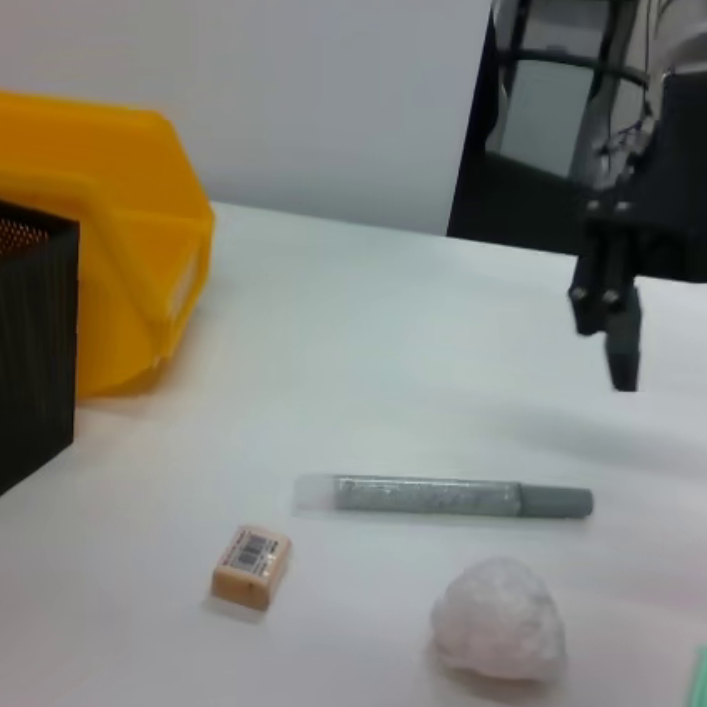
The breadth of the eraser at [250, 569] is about 24 millimeters.
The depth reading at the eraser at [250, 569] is 379 millimeters.
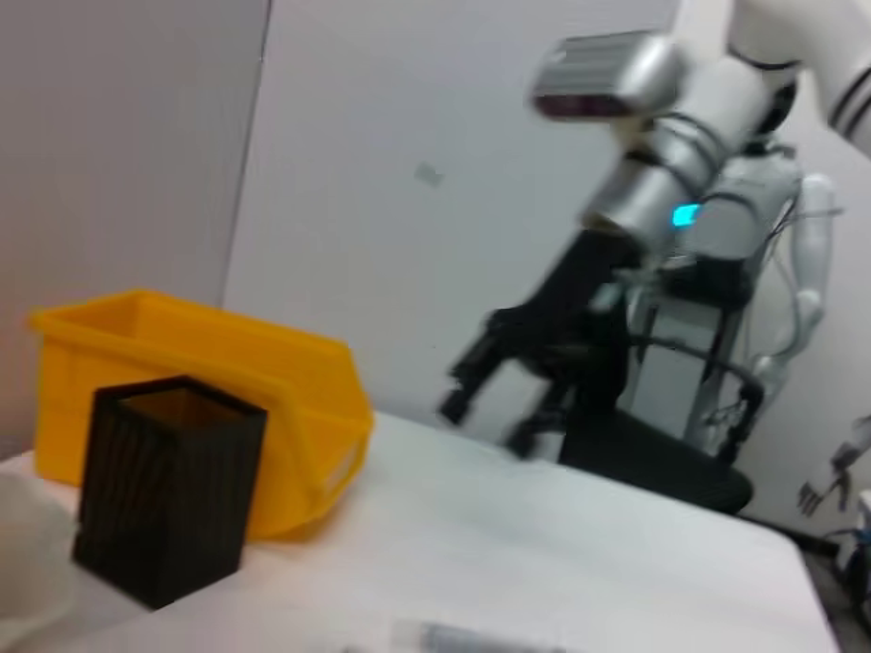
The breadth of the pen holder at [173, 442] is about 94 millimeters.
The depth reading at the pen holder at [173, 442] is 447 millimeters.
